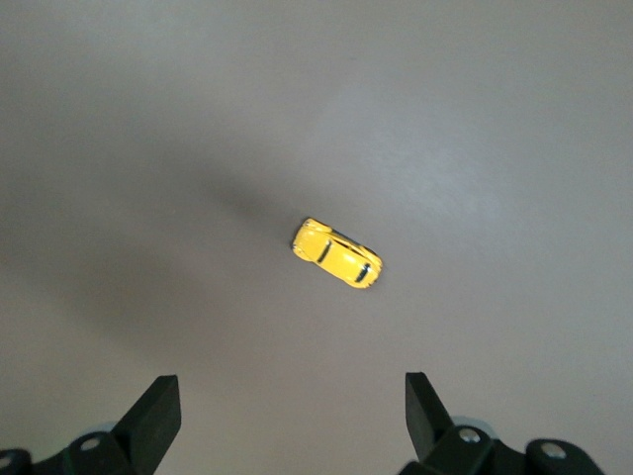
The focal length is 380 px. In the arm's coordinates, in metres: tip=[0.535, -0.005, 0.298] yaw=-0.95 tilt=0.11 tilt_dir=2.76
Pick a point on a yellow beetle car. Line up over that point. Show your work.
Yellow beetle car: at (319, 244)
Going straight down, the gripper lands at: (328, 252)
Gap right in the picture ≈ -0.009 m
Gap up in the picture ≈ 0.009 m
Picture right, in the arm's axes = (cos(yaw), sin(yaw)) = (cos(-0.95), sin(-0.95)) = (0.582, -0.813)
Picture up, in the arm's axes = (-sin(yaw), cos(yaw)) = (0.813, 0.582)
Move = gap right * picture right + gap up * picture up = -0.009 * (0.582, -0.813) + 0.009 * (0.813, 0.582) = (0.002, 0.013) m
Target = tip + move = (0.535, -0.005) + (0.002, 0.013) = (0.537, 0.008) m
Length of the move = sqrt(0.002^2 + 0.013^2) = 0.013 m
Lined up already (within 0.02 m)? 0.013 < 0.02, so yes
